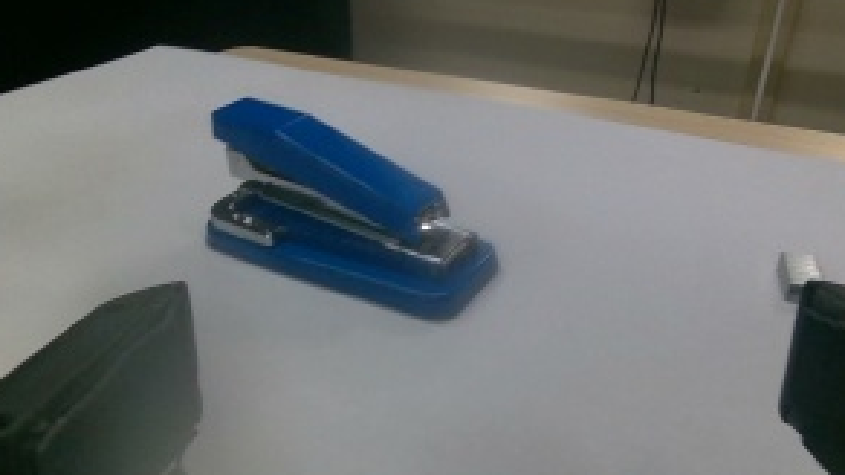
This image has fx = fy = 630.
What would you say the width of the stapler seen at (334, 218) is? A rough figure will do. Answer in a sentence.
The stapler seen at (334, 218) is approximately 59 mm in width.
